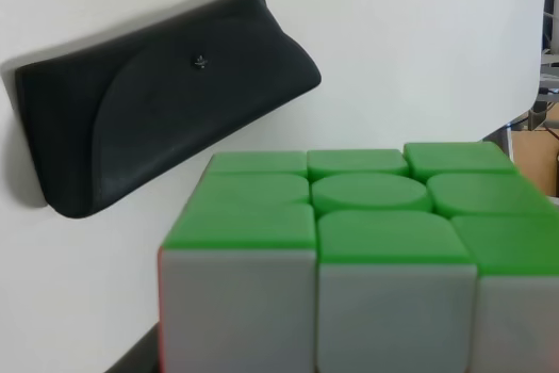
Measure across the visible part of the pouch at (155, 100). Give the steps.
True size ≈ 16.3 cm
Edge pixels: (27, 145), (302, 49)
Size in pixels = √((302 - 27)² + (145 - 49)²) = 291 px
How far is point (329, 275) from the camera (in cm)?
7.1
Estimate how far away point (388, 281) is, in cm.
7.1
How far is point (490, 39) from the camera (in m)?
0.654
